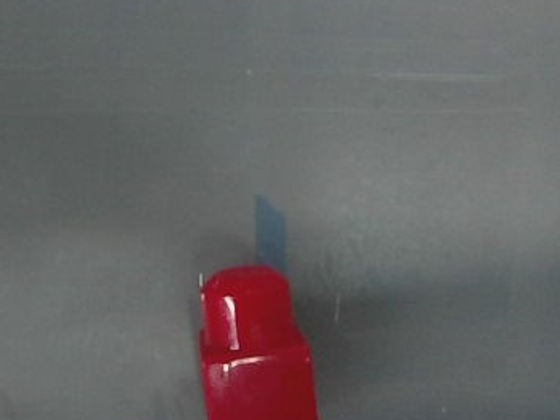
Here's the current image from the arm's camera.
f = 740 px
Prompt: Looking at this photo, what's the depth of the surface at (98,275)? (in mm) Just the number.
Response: 232

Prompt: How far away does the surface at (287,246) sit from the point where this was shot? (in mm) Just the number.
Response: 239

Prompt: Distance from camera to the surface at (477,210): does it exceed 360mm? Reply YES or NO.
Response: NO

